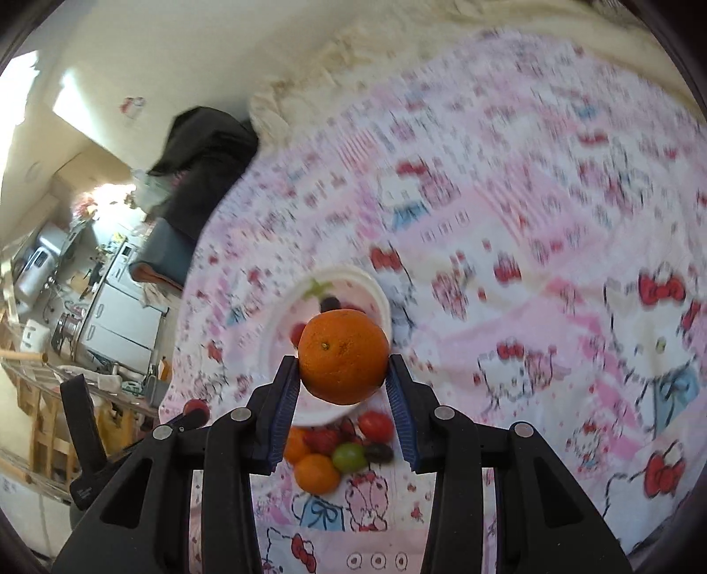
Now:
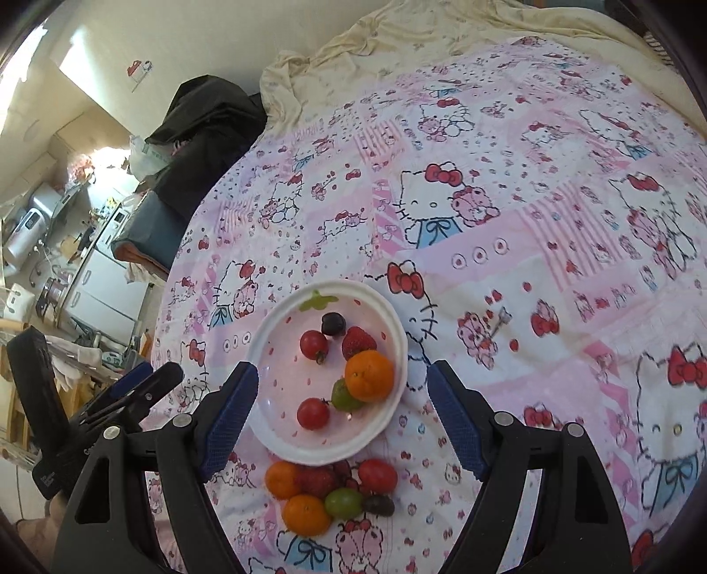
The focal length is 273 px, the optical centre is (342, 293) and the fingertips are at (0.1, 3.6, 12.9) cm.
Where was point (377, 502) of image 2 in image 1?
[378, 449]
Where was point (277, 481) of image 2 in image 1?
[290, 447]
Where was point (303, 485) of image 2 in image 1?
[312, 446]
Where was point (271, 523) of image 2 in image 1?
[287, 490]
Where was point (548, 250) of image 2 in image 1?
[502, 212]
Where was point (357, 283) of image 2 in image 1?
[347, 268]
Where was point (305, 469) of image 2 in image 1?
[312, 431]
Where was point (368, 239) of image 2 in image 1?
[354, 232]
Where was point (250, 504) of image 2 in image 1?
[268, 478]
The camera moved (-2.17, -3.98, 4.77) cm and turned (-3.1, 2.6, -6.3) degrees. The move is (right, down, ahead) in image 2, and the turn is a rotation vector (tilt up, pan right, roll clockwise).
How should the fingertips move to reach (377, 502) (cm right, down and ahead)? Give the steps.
Match in image 1: (378, 449)
Lens distortion: too large to triangulate
Estimated depth: about 16.9 cm
Right of the camera: about 2.8 cm
Down from the camera: about 16.6 cm
From the fingertips = (right, down, depth) - fingertips = (2.8, 16.6, 16.9) - (0.1, 3.6, 12.9) = (2.7, 13.0, 4.0) cm
Between the fingers? no
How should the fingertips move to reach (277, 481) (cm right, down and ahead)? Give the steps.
Match in image 1: (290, 447)
Lens distortion: too large to triangulate
Estimated depth: about 20.8 cm
Right of the camera: about -6.1 cm
Down from the camera: about 17.9 cm
From the fingertips = (right, down, depth) - fingertips = (-6.1, 17.9, 20.8) - (0.1, 3.6, 12.9) = (-6.2, 14.3, 7.9) cm
Between the fingers? no
